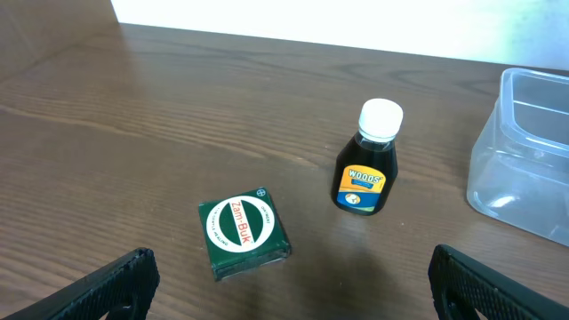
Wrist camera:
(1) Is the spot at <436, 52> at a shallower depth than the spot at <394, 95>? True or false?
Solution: False.
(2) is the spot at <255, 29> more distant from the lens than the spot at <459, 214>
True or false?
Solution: True.
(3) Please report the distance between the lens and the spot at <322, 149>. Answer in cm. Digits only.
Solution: 34.9
